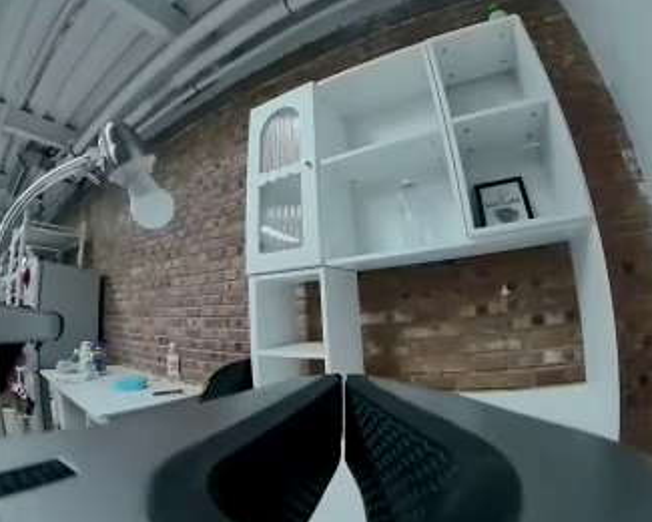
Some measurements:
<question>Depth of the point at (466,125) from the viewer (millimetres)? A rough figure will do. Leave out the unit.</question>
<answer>696</answer>
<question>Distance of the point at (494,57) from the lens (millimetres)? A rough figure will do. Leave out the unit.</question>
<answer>757</answer>
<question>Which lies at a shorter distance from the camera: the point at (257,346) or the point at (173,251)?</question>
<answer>point at (257,346)</answer>
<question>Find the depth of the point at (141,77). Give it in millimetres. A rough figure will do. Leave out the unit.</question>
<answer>1516</answer>
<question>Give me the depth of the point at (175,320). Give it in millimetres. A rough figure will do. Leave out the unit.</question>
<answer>1705</answer>
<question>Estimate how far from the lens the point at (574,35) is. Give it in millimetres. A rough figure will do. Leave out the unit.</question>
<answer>750</answer>
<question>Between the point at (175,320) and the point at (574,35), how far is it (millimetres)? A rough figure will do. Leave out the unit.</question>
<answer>2386</answer>
